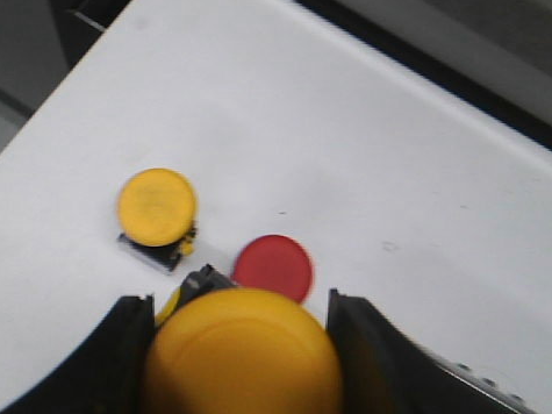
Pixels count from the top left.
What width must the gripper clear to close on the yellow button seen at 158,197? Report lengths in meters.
roughly 0.036 meters
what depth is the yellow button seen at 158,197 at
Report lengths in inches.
Looks like 10.5 inches.
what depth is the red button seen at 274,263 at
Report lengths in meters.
Somewhere near 0.262 meters.
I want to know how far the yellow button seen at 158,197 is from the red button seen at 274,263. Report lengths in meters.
My estimate is 0.062 meters.
